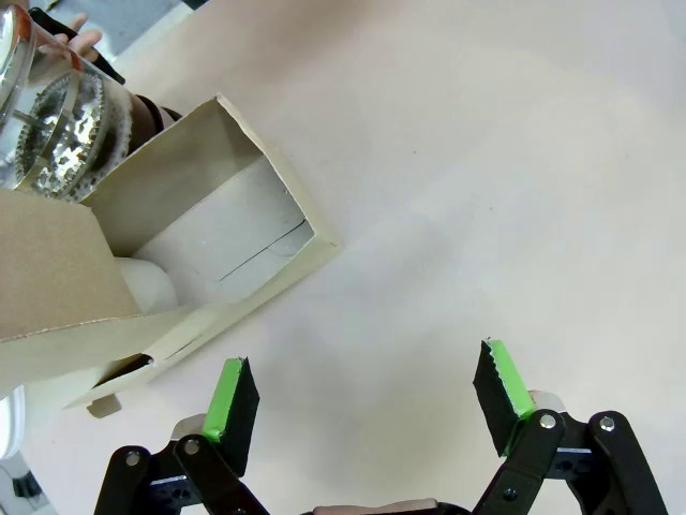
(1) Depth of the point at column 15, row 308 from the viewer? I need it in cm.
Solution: 8.9 centimetres
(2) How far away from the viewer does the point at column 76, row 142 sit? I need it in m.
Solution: 0.161 metres
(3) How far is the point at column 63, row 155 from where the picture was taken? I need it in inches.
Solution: 6.3 inches
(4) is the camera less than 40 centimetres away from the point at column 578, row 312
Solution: yes
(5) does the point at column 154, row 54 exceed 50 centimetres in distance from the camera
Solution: no
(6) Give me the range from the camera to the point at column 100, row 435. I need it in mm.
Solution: 260 millimetres
